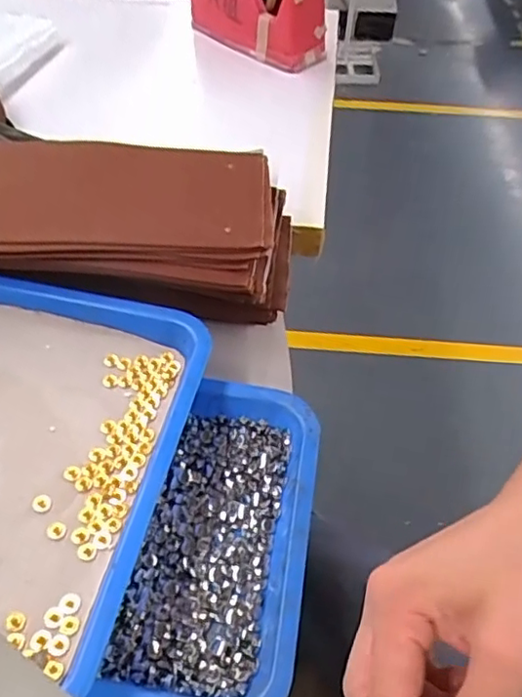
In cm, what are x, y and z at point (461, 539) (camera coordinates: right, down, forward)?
(8.8, 8.4, 26.0)

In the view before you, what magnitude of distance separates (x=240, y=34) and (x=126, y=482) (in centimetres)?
63.9

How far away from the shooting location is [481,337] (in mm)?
2324

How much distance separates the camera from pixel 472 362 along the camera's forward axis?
1.409 meters

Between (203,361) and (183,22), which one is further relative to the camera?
(183,22)

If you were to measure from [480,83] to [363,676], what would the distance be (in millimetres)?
2590

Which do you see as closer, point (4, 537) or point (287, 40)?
point (4, 537)

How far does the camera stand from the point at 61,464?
382 millimetres

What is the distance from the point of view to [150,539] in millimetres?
379

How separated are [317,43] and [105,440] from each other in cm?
60.5

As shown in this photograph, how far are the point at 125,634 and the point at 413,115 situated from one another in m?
2.003

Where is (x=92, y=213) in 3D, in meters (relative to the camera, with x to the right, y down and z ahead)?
(-0.128, -0.102, 0.467)

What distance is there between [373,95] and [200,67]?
4.906ft

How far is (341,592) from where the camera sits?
0.521m

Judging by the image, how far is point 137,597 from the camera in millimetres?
354

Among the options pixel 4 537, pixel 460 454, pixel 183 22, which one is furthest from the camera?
pixel 460 454

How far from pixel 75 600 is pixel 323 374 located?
1153 mm

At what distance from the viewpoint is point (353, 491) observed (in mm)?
1555

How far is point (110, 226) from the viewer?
1.523 ft

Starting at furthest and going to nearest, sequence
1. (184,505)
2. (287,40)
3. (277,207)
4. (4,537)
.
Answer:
(287,40), (277,207), (184,505), (4,537)

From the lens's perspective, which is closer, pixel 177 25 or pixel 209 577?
pixel 209 577

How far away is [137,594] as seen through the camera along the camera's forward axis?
355 millimetres

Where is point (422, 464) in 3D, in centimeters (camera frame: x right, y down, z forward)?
(41.4, 29.6, 152.8)
